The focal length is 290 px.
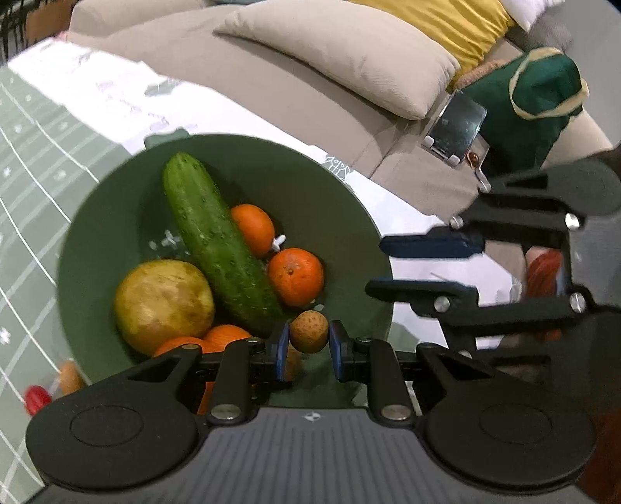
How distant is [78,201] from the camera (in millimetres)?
206

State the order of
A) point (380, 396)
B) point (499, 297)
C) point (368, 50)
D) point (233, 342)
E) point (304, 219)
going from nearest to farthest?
point (380, 396), point (233, 342), point (304, 219), point (499, 297), point (368, 50)

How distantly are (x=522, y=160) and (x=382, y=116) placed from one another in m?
0.33

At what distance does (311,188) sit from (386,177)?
19.5 cm

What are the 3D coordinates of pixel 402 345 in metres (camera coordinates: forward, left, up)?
(0.235, -0.078, -0.076)

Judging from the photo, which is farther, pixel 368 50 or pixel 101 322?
pixel 368 50

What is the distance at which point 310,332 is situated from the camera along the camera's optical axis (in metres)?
0.14

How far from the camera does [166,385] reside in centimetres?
6.6

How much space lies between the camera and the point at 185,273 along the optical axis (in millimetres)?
157

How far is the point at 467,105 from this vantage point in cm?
40.8

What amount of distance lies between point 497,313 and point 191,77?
46.2 centimetres

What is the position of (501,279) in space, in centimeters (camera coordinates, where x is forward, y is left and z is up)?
(29.7, -23.0, -2.6)

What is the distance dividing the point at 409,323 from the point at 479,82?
0.56 m

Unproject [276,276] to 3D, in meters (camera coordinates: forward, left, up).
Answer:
(0.201, 0.025, -0.013)

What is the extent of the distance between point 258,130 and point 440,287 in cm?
28.7

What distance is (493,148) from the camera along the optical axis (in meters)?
0.49

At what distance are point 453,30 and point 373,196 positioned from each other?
0.62m

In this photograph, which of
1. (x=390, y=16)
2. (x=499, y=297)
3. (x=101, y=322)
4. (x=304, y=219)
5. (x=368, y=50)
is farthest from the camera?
(x=390, y=16)

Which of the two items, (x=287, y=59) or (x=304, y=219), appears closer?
(x=304, y=219)

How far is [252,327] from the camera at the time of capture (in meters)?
0.18

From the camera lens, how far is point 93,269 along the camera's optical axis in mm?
139

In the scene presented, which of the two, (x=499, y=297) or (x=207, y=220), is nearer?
(x=207, y=220)

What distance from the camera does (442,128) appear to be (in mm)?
403
